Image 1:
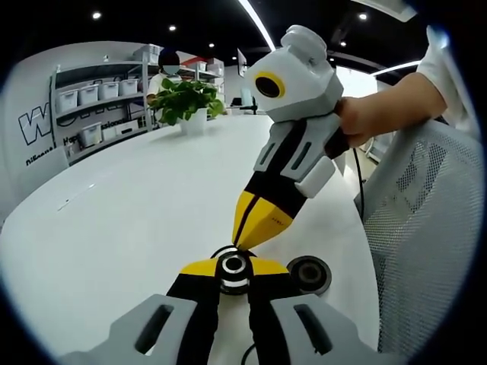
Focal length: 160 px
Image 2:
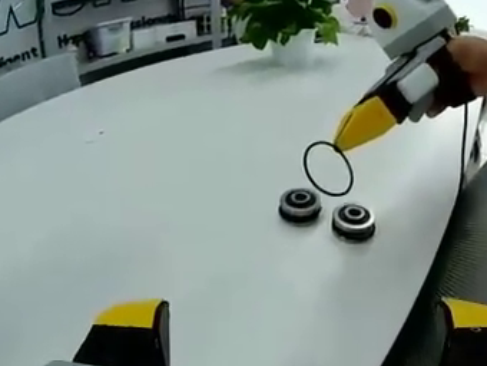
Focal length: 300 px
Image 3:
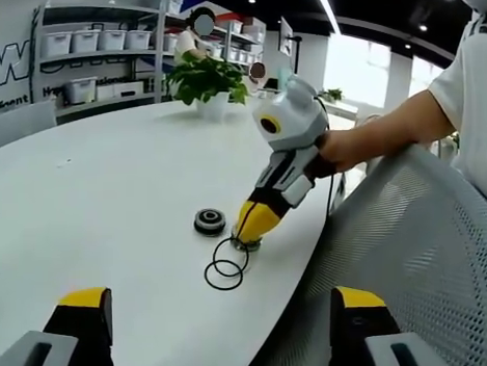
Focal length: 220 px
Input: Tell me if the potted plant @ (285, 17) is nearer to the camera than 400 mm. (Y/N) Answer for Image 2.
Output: N
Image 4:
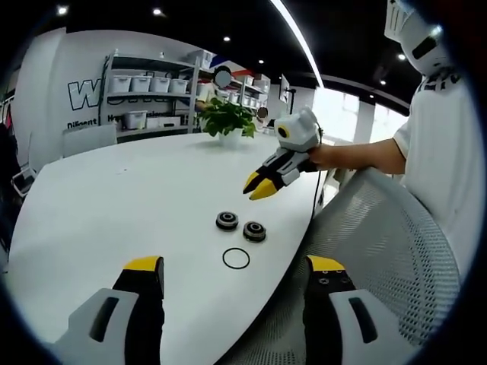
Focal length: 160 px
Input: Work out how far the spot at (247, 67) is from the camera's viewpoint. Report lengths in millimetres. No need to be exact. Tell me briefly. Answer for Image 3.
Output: Somewhere near 3951 mm.
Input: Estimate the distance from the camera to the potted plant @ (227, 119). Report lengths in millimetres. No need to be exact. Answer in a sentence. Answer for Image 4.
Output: Its depth is about 880 mm.
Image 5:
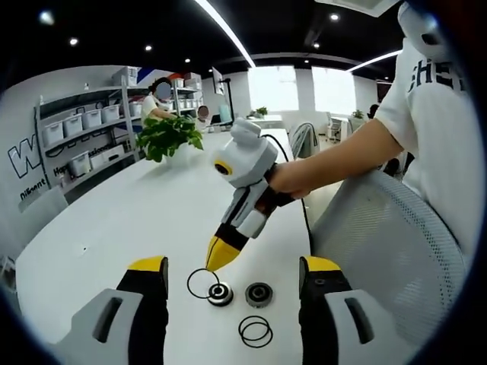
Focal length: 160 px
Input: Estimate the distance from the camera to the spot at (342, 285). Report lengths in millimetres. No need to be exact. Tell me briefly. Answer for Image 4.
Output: Around 64 mm.
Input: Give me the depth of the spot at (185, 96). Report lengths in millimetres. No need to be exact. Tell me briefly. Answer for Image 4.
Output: About 2167 mm.
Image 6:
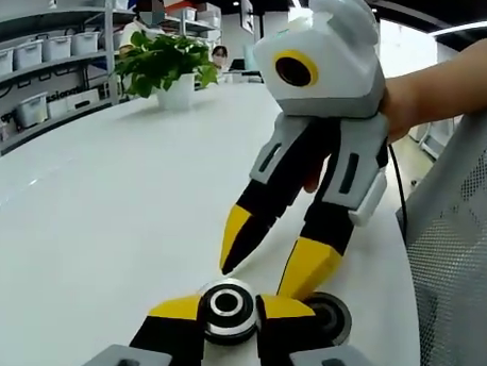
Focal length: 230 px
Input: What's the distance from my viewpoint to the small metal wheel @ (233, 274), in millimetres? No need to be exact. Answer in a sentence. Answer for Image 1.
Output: I'd say 115 mm.
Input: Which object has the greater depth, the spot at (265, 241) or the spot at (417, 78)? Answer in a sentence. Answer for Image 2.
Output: My answer is the spot at (265, 241).
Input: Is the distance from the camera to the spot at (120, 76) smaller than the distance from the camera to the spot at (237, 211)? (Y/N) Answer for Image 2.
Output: N
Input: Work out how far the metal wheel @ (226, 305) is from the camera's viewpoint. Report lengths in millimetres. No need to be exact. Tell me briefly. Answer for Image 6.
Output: Maybe 119 mm.
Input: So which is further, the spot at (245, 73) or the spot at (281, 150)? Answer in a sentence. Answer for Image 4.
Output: I'd go with the spot at (245, 73).
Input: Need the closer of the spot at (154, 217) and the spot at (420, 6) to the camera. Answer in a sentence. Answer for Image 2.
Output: The spot at (420, 6) is in front.
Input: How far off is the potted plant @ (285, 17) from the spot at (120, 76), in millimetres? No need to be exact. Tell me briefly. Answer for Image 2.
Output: Roughly 654 mm in a straight line.
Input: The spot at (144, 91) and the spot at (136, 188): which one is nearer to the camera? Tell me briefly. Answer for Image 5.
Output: The spot at (136, 188), it seems.
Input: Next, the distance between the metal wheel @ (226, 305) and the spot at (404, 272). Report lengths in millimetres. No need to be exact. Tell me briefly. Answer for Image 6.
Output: 156 mm
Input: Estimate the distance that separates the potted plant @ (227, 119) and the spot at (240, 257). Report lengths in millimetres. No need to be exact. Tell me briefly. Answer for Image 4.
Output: Looks like 815 mm.
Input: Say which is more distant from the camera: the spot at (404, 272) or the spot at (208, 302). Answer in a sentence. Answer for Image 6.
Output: The spot at (404, 272) lies farther out.
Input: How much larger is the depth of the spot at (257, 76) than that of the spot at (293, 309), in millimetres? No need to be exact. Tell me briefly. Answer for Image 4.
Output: By about 3876 mm.
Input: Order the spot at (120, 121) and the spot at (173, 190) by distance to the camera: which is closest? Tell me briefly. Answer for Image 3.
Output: Should be the spot at (173, 190).
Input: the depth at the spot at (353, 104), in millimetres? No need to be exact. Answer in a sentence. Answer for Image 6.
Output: It's roughly 118 mm from the lens.
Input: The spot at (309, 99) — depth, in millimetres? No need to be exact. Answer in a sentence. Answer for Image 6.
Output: I'd estimate 135 mm.
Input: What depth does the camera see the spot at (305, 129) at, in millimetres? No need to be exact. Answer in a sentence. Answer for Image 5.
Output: The camera is 889 mm from the spot at (305, 129).
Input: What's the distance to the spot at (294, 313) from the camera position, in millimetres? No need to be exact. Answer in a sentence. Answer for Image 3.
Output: I'd estimate 212 mm.
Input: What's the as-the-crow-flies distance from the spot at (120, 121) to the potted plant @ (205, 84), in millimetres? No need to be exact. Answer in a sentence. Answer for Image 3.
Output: The distance is about 414 mm.
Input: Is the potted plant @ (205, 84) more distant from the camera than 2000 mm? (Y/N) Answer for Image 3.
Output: N
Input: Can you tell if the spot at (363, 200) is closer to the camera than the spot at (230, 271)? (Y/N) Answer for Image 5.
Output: Y
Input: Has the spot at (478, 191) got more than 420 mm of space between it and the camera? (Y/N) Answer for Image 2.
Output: N
